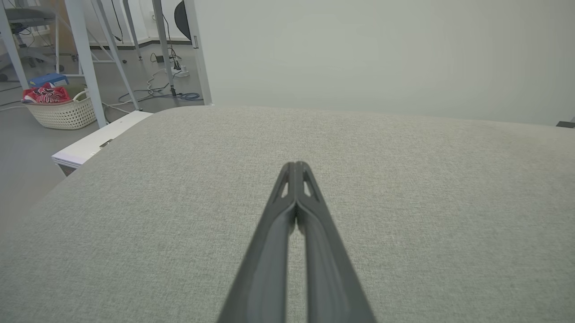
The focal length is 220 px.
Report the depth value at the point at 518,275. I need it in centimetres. 18.6 cm.
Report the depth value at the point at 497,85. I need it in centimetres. 59.5 cm.
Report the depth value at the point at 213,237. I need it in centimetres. 21.5 cm.
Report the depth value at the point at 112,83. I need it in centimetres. 170.5 cm.
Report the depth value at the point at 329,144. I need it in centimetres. 34.0 cm.
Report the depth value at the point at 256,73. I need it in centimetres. 67.1 cm.
